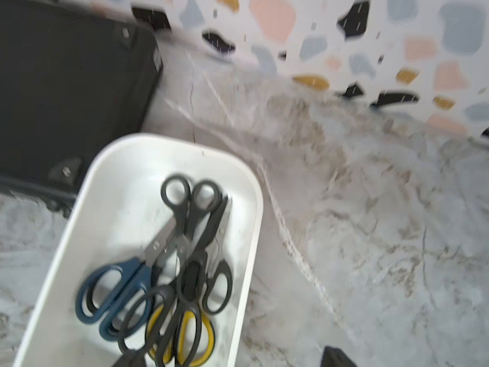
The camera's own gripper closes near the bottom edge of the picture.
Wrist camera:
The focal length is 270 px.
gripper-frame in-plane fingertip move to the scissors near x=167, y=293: 0.068 m left and 0.100 m down
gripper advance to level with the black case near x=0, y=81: 0.240 m
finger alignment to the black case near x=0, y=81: 0.245 m left and 0.072 m up
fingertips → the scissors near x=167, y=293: 0.185 m
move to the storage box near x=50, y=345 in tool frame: 0.163 m left, 0.118 m down and 0.099 m forward
